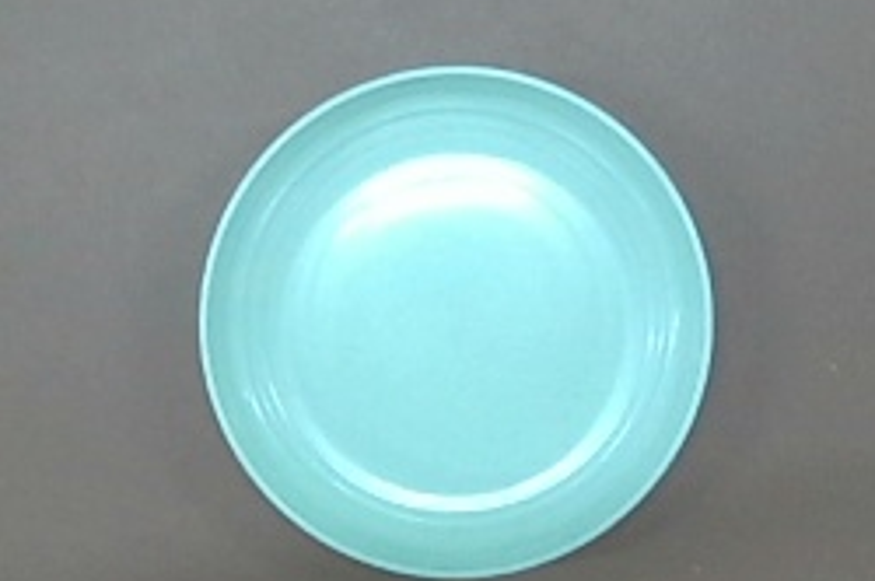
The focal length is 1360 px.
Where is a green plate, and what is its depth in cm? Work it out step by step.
Location: (453, 281)
Endpoints: (275, 503), (636, 141)
Span in pixels = √((636 - 275)² + (503 - 141)²) = 511 px
True span ≈ 19.6 cm
Distance = focal length × true span / span in pixels = 1360 × 19.6 / 511 = 52.2 cm
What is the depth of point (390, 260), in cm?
53.6
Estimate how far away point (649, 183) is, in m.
0.515
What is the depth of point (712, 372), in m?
0.547
